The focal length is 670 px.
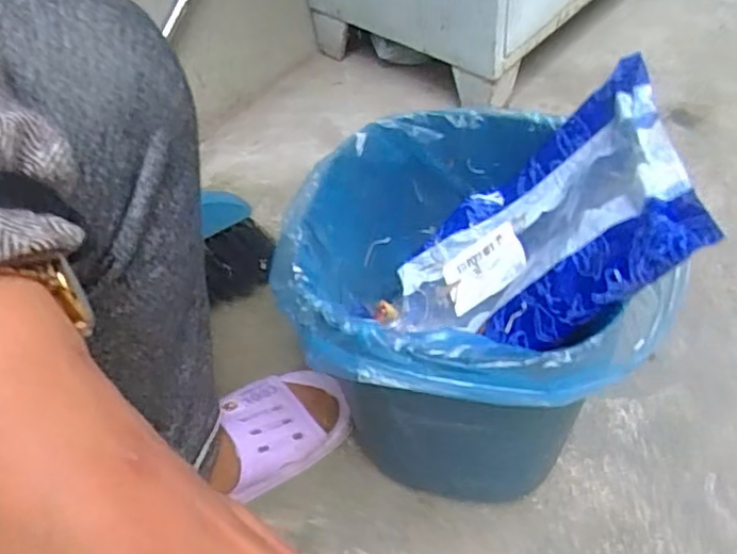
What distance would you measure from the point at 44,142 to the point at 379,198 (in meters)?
0.36

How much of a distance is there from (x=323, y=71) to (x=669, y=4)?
0.59 meters

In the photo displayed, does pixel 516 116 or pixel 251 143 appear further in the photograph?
pixel 251 143

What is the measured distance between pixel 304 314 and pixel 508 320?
0.457 feet

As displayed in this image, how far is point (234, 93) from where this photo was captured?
3.483 feet

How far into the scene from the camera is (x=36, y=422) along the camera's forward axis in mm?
193

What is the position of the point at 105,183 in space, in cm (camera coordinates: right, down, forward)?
(-13.0, -4.6, 33.3)

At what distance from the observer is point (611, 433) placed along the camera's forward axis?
669mm

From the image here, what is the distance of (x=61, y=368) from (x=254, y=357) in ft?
1.78

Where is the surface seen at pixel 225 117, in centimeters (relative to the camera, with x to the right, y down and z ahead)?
(-22.8, -25.3, 107.3)

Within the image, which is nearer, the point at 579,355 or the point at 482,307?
the point at 579,355

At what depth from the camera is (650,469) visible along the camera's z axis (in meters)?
0.64

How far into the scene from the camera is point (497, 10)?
2.760ft

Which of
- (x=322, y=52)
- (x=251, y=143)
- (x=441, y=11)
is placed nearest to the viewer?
(x=441, y=11)

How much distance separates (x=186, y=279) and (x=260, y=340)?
0.36 meters

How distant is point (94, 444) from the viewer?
0.20m

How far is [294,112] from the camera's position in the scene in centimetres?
106.2

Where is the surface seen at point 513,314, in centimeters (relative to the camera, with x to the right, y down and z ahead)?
(9.9, 2.6, 45.7)

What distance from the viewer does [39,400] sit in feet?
0.65

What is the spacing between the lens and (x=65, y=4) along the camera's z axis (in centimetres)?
31.3

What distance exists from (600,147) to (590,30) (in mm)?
739

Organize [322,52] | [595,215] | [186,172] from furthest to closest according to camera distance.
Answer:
1. [322,52]
2. [595,215]
3. [186,172]
